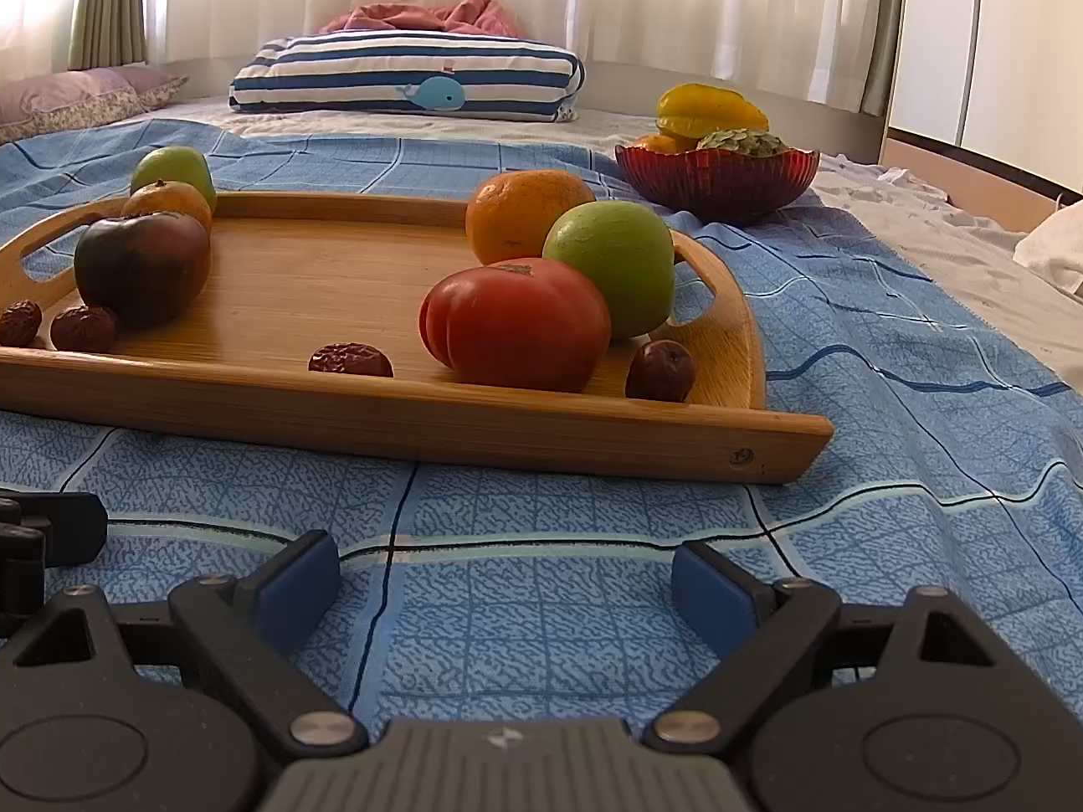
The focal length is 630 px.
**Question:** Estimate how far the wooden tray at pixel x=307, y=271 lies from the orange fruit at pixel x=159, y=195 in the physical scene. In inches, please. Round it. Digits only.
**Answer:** 4

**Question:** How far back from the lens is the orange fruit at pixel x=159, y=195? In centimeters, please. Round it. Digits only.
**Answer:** 27

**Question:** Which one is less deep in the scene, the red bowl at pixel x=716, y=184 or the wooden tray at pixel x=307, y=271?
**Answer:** wooden tray

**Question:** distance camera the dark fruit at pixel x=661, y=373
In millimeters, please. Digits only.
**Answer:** 189

